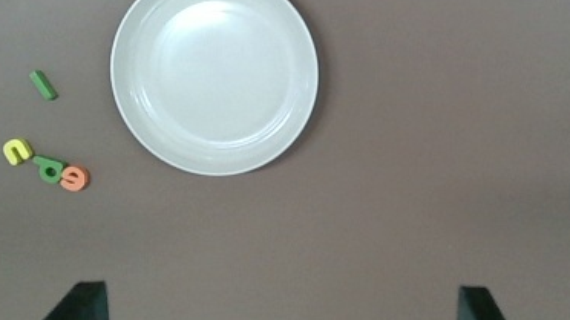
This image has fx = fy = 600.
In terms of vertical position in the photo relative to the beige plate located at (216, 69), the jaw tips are further down.
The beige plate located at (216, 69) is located 44cm from the end effector's fingertips.
